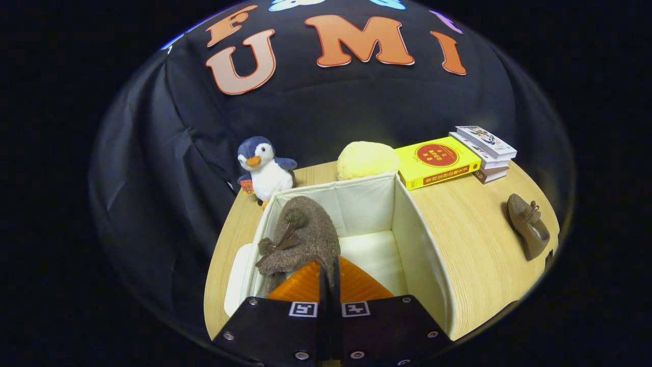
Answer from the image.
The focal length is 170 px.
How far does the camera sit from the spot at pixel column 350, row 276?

Looks like 10.3 centimeters.

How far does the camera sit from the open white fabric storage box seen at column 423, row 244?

Looks like 15.7 centimeters.

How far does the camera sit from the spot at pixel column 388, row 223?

Looks like 30.5 centimeters.

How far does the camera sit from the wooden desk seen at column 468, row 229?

Looks like 27.4 centimeters.

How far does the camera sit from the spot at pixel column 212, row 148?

Looks like 62.6 centimeters.

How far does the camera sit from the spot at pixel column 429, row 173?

Looks like 38.5 centimeters.

